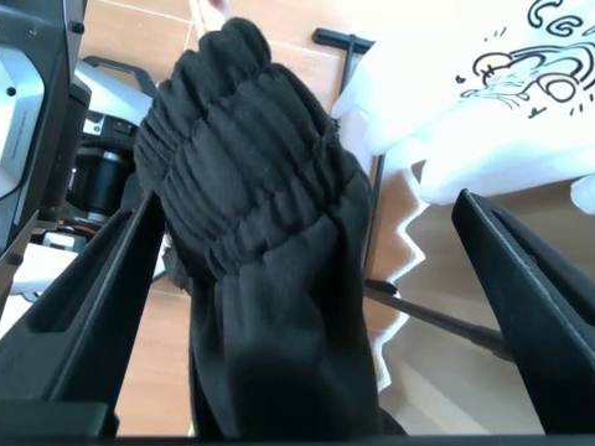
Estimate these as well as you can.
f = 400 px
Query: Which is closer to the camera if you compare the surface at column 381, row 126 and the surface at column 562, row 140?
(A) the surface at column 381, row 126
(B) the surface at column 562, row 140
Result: B
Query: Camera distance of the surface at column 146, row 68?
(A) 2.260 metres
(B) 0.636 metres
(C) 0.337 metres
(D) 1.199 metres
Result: D
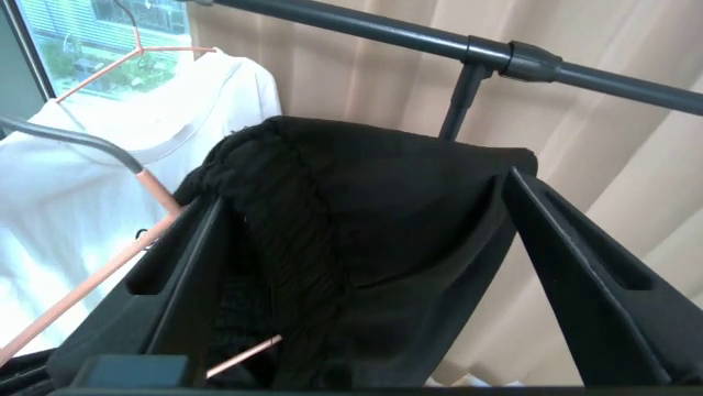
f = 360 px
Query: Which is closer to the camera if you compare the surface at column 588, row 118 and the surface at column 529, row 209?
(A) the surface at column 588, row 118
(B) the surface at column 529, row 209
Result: B
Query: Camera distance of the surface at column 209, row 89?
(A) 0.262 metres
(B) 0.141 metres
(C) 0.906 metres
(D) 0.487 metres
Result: D
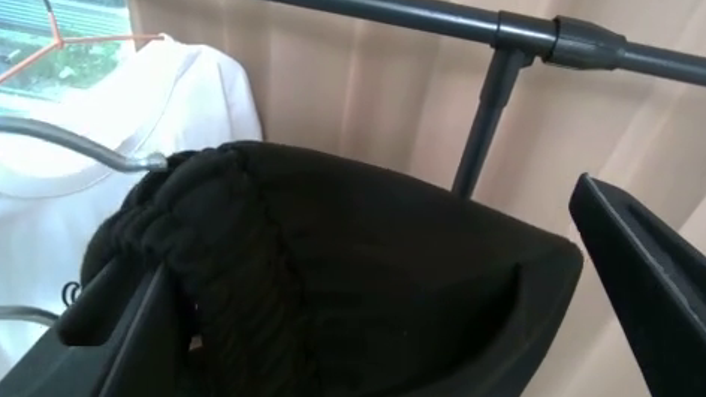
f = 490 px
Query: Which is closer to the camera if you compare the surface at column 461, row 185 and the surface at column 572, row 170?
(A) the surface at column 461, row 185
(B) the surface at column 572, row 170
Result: A
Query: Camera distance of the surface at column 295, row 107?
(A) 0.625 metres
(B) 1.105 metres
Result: A
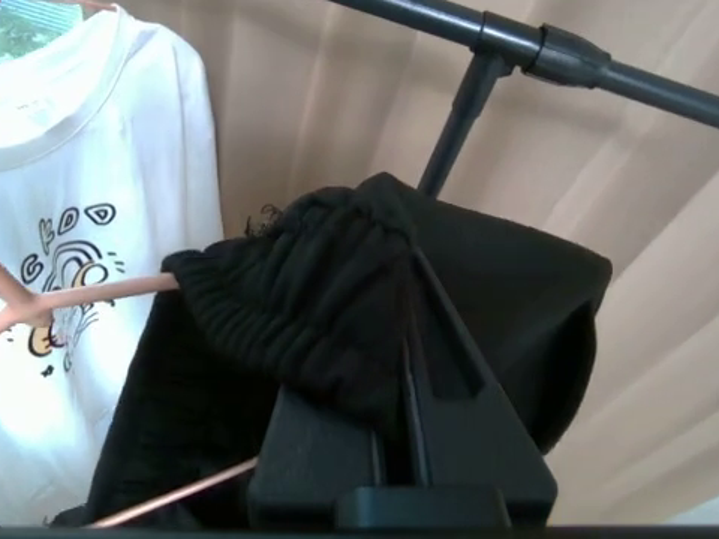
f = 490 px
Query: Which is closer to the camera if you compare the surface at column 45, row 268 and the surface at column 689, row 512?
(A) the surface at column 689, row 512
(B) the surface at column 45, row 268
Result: B
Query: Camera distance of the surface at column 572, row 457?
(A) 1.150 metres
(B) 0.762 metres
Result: A
